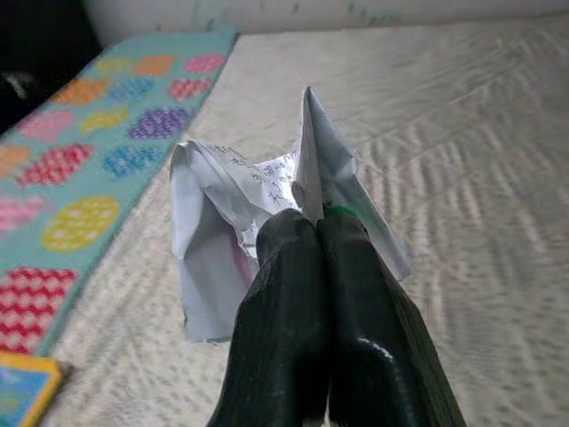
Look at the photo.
- The point at (57, 172) vs the point at (175, 198): how much deeper into the scene is the first?
- 0.627m.
- Which one is more in the foreground, the point at (537, 334) or the point at (221, 213)?
- The point at (221, 213).
- depth of the point at (382, 141)
- 0.719m.
- Find the depth of the point at (257, 179).
- 0.128m.
- Can you estimate how far the point at (175, 198) is from the point at (57, 172)?
- 0.769m.
- Give me the range from the camera to the point at (470, 315).
- 0.439m.
- how far is the point at (221, 213) from the point at (470, 315) in real life
- 0.418m.
- Could you work out the distance between the point at (257, 179) and the point at (537, 334)?
- 0.444m.
